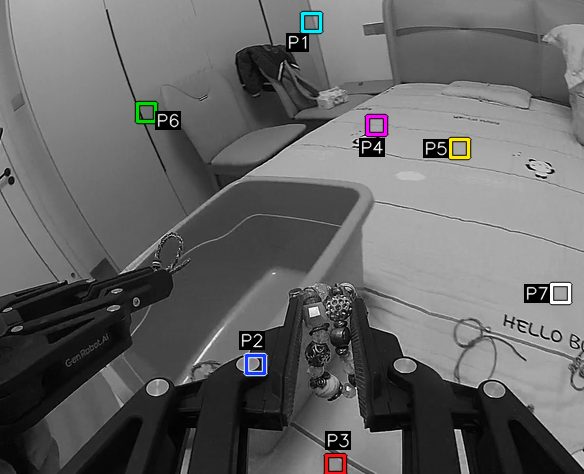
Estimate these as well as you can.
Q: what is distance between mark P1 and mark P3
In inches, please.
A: 99.5
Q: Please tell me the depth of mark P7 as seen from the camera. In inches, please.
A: 12.4
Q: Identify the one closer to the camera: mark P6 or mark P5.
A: mark P5
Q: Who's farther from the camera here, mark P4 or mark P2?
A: mark P4
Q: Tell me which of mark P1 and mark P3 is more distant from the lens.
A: mark P1
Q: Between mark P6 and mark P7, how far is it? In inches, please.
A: 66.7
